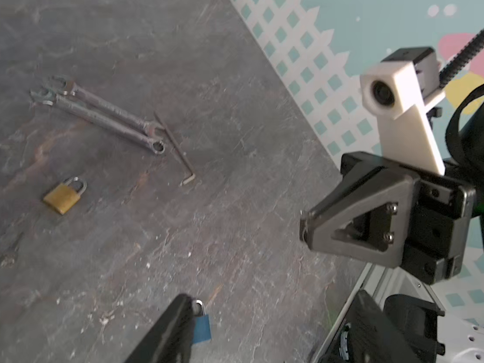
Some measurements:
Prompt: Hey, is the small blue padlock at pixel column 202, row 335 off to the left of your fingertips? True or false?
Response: True.

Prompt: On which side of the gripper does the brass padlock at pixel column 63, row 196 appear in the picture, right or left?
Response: Left.

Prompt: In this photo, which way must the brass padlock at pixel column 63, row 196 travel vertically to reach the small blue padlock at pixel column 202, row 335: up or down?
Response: Down.

